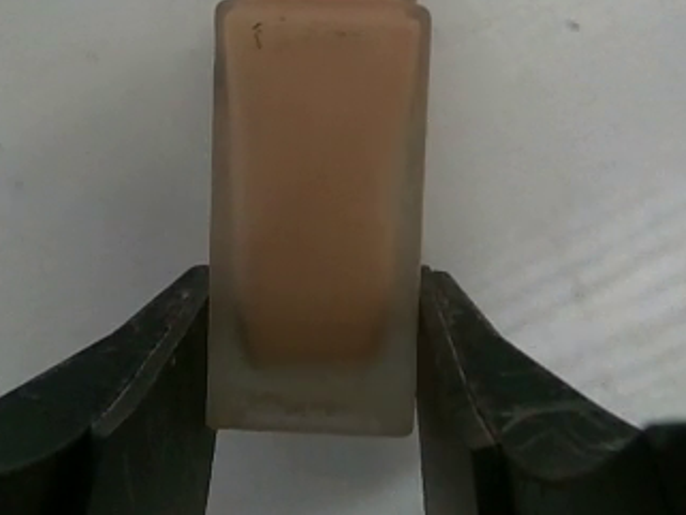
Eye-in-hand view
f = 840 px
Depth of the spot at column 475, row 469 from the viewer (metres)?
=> roughly 0.073 m
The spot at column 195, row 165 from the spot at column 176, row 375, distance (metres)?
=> roughly 0.057 m
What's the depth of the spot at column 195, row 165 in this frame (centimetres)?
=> roughly 15.2 cm
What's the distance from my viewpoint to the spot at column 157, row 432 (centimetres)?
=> roughly 9.5 cm
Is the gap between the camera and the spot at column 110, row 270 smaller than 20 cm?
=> yep
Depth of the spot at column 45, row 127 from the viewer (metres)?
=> roughly 0.151 m
